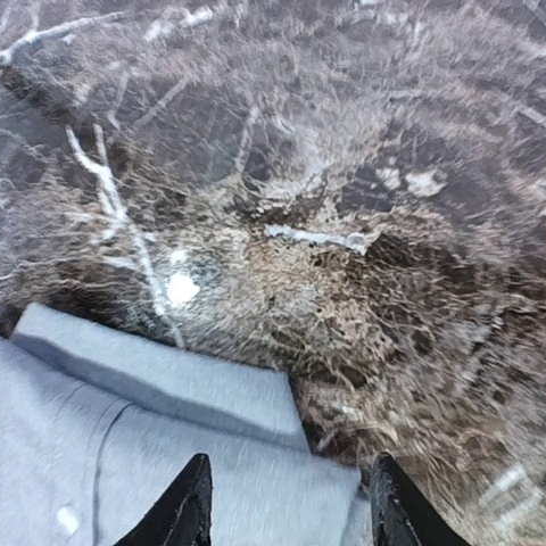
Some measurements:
1. Give the lateral move that would center the gripper on the white button located at x=66, y=516. Reply in plain English.
With respect to the gripper tips, the lateral displacement of the white button located at x=66, y=516 is 0.094 meters left.
